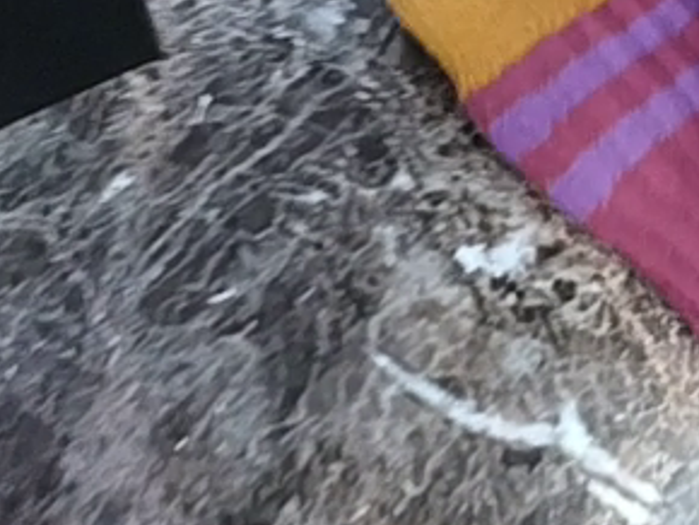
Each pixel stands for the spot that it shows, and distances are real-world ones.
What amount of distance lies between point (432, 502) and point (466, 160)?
0.081m

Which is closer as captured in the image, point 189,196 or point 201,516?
point 201,516

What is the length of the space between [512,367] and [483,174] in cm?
4.7

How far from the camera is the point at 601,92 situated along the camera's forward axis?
189 mm

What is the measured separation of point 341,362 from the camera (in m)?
0.182

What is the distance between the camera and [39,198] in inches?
7.92

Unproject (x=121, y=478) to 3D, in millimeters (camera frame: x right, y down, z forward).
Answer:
(-51, 47, 176)

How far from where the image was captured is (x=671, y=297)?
178 mm

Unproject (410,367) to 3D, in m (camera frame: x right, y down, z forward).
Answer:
(0.013, 0.023, 0.180)

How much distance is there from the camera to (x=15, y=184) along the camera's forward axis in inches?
8.00

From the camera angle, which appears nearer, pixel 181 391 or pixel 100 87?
pixel 181 391

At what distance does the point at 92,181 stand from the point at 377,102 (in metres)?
0.074

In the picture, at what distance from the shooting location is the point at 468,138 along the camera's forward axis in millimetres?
199

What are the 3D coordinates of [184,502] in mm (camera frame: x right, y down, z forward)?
(-37, 52, 174)

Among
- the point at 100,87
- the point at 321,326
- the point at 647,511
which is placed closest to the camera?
the point at 647,511

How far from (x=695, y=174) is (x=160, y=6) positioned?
5.85 inches

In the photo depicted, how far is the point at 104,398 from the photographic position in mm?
183

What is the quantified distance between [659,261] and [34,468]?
0.151m

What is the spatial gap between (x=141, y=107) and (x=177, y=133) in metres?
0.014

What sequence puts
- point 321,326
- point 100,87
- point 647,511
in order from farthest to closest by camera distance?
point 100,87 > point 321,326 > point 647,511

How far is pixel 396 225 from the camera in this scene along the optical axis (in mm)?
192

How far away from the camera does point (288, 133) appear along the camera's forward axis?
0.203 m

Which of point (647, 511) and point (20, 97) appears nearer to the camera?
point (647, 511)
